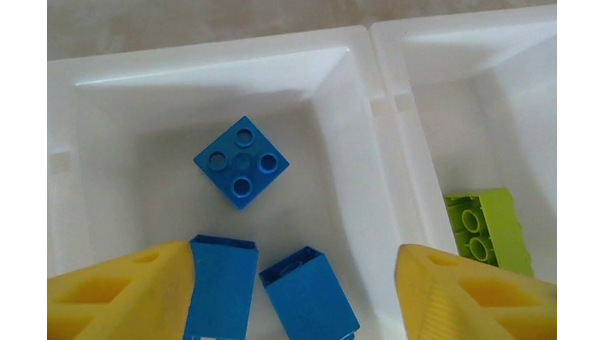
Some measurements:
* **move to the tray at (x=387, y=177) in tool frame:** right 1.4 inches / up 0.2 inches / forward 1.4 inches
